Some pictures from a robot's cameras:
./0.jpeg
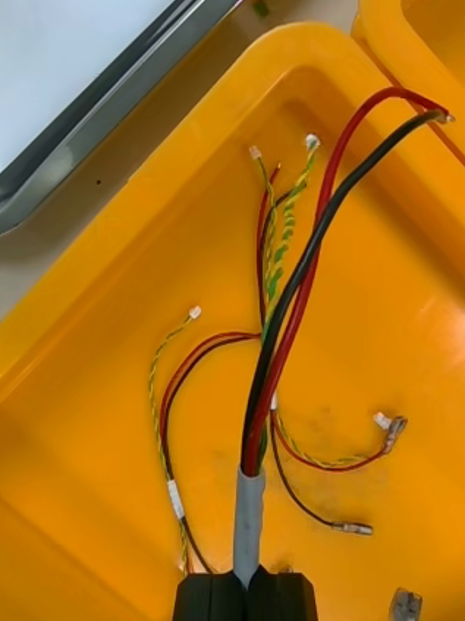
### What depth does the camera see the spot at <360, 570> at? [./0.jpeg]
about 330 mm

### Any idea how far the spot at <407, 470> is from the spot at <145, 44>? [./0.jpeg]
about 253 mm

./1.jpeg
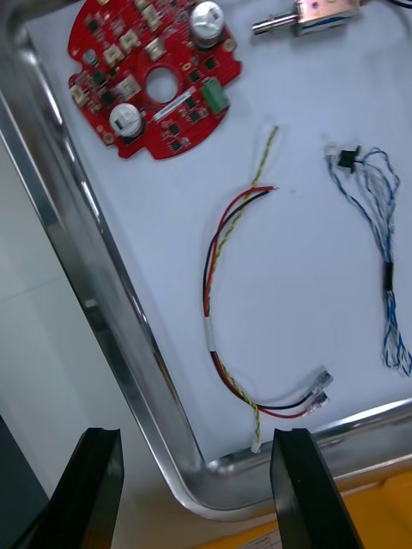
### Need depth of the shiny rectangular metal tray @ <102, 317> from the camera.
about 192 mm

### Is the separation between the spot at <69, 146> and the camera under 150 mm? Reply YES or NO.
NO

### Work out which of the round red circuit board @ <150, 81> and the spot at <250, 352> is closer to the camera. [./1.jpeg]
the round red circuit board @ <150, 81>

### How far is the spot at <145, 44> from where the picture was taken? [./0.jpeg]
about 264 mm

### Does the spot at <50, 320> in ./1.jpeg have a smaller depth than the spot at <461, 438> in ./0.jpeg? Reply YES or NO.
YES

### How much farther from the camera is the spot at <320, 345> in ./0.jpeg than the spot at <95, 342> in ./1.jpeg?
68 mm

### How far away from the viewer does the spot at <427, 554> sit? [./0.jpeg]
about 326 mm

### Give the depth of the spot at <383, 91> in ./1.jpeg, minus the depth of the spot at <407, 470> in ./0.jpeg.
-124 mm

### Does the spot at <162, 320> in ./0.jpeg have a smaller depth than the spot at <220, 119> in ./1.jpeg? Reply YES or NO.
NO

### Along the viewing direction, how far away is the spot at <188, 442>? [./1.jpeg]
about 229 mm

